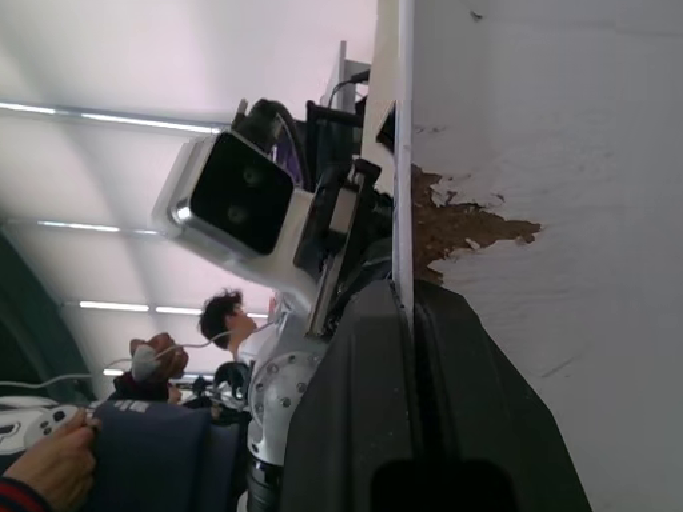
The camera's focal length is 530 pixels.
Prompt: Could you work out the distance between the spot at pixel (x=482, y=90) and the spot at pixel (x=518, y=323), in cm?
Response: ~5.6 cm

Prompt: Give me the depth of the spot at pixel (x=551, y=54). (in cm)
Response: ~12.9 cm

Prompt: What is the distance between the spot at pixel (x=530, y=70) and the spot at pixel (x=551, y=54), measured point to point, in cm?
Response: ~0.8 cm

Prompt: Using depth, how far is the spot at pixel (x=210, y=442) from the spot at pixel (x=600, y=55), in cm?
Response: ~90.7 cm

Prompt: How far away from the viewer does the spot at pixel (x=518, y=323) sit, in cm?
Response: ~11.3 cm

